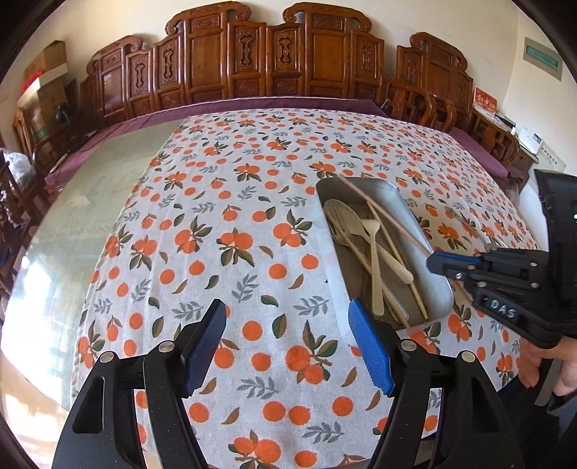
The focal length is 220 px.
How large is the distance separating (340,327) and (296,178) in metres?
0.258

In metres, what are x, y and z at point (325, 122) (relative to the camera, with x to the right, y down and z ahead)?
(0.105, -0.343, 0.544)

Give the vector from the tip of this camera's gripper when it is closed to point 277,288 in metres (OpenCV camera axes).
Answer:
(-0.012, 0.013, 0.116)

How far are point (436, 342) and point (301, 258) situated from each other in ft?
0.661

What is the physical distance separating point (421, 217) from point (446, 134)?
66.7 cm

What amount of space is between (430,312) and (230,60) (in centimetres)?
140.9

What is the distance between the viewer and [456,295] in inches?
9.41

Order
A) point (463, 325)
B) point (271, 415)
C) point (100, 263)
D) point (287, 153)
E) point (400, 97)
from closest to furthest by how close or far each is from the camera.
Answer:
1. point (271, 415)
2. point (463, 325)
3. point (100, 263)
4. point (287, 153)
5. point (400, 97)

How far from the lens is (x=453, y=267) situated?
0.154 metres

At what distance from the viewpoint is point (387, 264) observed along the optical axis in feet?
0.878

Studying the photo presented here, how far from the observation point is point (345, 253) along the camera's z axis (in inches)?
10.85

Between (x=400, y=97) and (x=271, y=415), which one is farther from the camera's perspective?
(x=400, y=97)

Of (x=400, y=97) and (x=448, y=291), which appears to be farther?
(x=400, y=97)

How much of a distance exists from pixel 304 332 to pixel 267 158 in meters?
0.328

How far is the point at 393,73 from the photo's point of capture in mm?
968

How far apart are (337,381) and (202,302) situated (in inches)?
6.58

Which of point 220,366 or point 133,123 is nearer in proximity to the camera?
point 220,366

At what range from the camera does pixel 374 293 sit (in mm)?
226

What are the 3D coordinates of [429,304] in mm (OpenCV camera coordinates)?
(171, 72, 222)

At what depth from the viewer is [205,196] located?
338mm

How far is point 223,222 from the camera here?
0.304 m

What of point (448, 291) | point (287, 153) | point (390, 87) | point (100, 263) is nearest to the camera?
point (448, 291)

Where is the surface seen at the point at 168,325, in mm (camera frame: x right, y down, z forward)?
(-133, 89, 211)

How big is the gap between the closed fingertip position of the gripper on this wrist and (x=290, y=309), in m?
0.107

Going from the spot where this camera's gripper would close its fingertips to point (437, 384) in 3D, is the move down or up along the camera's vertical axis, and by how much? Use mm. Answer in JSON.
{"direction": "down", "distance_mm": 21}

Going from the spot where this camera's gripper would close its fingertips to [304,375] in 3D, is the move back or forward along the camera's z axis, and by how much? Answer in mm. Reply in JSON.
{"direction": "forward", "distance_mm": 59}

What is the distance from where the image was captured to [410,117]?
2.591 feet
